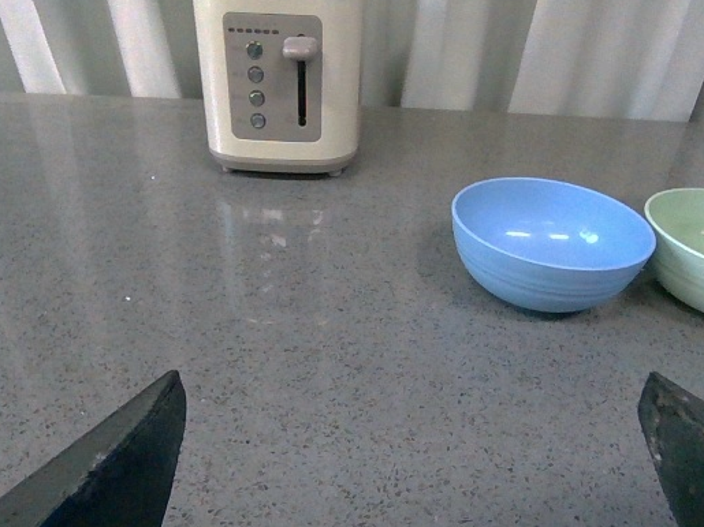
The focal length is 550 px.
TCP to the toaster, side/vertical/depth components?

74 millimetres left, then 26 millimetres up, then 433 millimetres forward

